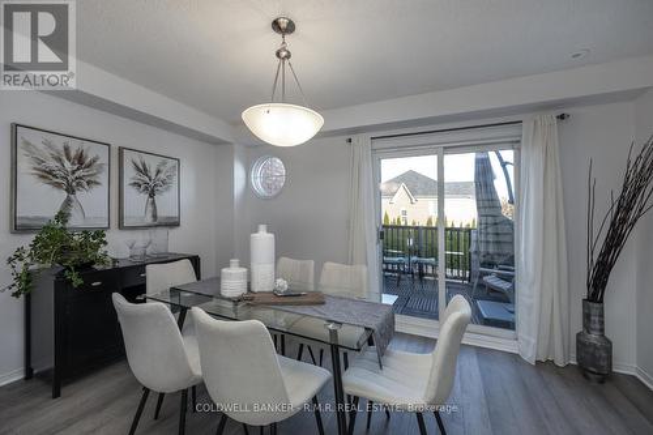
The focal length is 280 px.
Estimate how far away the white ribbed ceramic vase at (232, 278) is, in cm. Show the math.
Edges: (233, 258), (233, 298)
Actual span ≈ 26.5 cm
Span in pixels = 298 - 258 = 40 px
Depth = focal length · actual span / span in pixels = 280 · 26.5 / 40 = 185.5 cm
